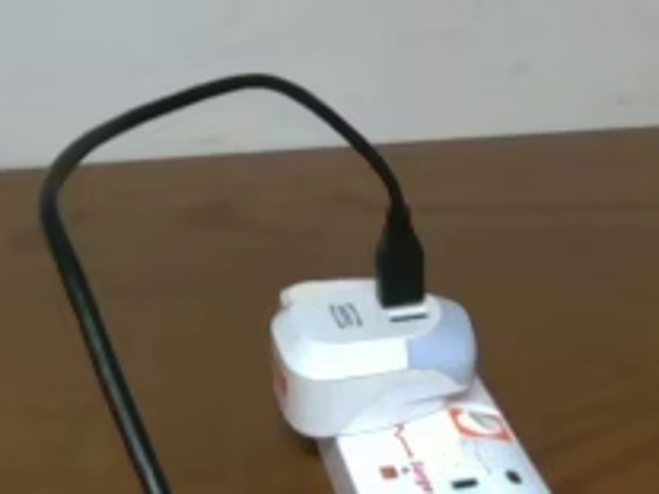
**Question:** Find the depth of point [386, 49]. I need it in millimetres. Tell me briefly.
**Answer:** It's 628 mm away.

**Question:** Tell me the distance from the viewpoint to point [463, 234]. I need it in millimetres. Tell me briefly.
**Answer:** 542 mm, roughly.

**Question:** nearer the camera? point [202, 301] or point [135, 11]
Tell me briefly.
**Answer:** Point [202, 301] is closest.

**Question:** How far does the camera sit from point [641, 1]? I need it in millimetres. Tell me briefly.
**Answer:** About 652 mm.

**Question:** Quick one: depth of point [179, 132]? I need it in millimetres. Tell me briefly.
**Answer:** Estimated at 626 mm.

